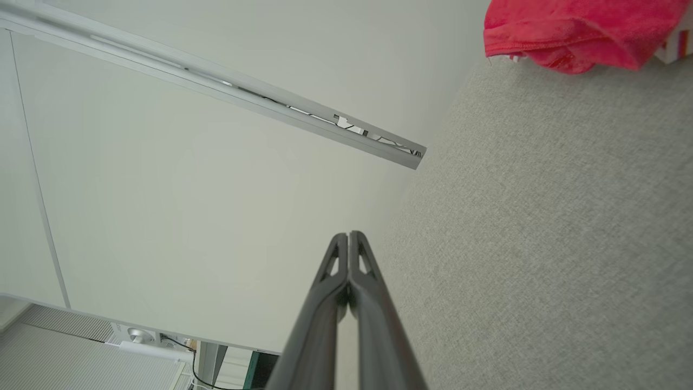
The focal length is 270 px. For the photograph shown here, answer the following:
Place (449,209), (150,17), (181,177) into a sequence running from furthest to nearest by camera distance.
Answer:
(181,177)
(150,17)
(449,209)

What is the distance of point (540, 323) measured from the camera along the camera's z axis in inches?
6.28

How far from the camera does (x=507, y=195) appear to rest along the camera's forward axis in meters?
0.214

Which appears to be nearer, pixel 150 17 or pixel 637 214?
pixel 637 214

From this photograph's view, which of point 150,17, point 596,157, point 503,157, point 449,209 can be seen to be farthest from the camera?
point 150,17

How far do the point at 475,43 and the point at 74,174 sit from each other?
3.615 feet

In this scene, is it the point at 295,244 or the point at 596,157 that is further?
the point at 295,244

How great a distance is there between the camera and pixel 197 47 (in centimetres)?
60.0

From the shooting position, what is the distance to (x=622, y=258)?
5.11 inches

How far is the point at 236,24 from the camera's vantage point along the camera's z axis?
577 mm

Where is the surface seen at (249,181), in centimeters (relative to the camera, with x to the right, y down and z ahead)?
(-27.6, -10.0, 76.1)

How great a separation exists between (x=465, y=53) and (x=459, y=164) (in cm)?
46.3

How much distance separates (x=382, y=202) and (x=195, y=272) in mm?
681

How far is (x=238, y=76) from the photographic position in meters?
0.631

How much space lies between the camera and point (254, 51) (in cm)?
60.6

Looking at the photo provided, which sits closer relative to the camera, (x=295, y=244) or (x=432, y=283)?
(x=432, y=283)

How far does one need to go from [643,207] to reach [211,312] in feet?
3.831

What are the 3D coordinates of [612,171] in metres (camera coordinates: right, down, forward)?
(0.150, -0.025, 0.145)

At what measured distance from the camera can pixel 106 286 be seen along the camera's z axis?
0.934 metres

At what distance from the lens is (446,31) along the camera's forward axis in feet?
1.907

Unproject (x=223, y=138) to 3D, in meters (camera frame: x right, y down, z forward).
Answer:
(-0.322, -0.204, 0.698)

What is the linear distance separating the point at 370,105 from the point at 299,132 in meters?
0.192

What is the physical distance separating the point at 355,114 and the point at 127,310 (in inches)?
43.35
